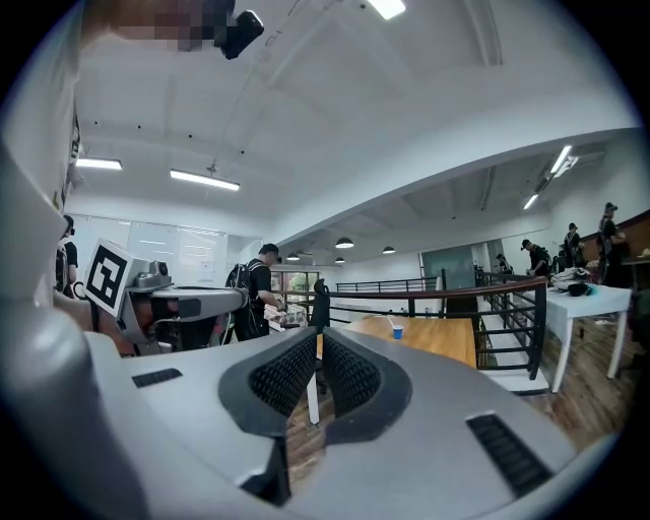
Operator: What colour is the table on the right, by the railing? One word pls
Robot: White
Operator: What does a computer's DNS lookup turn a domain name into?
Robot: An IP address
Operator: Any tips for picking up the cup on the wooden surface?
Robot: Grip it gently around the sides and keep it upright in case there's something in it.
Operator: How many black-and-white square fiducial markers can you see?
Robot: There's one black-and-white marker, over on the left.
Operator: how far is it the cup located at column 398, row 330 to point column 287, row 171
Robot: 12.3 ft.
